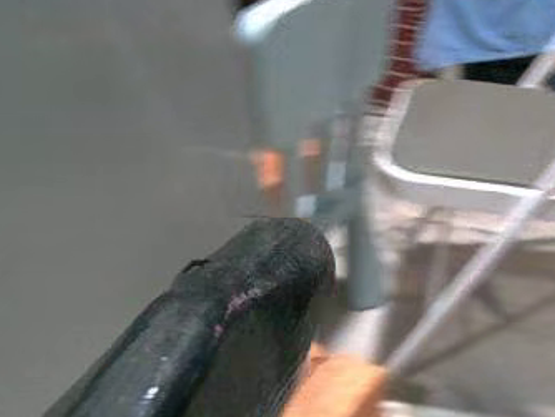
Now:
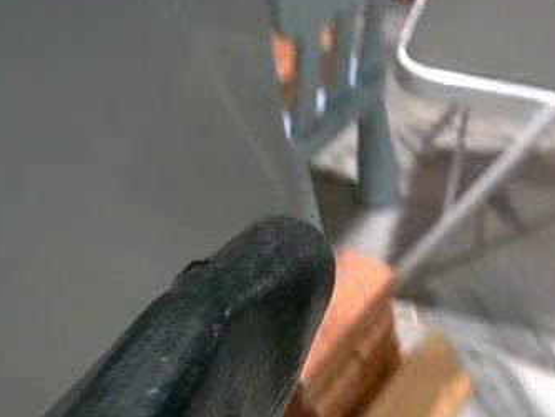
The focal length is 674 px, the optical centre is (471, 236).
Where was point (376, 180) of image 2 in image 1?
[363, 281]
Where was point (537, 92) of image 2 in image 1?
[514, 187]
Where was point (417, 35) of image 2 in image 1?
[398, 139]
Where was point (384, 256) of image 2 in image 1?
[373, 356]
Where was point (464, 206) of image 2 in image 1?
[450, 299]
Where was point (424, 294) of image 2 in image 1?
[414, 391]
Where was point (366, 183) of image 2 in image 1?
[353, 285]
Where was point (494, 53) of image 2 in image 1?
[470, 152]
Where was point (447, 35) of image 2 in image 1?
[427, 138]
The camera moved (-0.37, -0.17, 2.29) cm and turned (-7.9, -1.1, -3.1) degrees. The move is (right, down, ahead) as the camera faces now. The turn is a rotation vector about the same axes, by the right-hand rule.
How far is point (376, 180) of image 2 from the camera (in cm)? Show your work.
In image 1: (363, 281)
Lens distortion: small
Corrected for the turn = (363, 281) rotated by (7.9, 1.1, 3.1) degrees = (376, 182)
Shift in y = 182 - 180 = 2 px, too small to triangulate
Depth by eye ~ 114.0 cm
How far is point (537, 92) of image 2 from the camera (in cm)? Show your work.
In image 1: (514, 187)
Lens distortion: small
Corrected for the turn = (514, 187) rotated by (7.9, 1.1, 3.1) degrees = (533, 95)
Shift in x = 533 - 537 = -4 px, too small to triangulate
Depth by eye ~ 81.4 cm
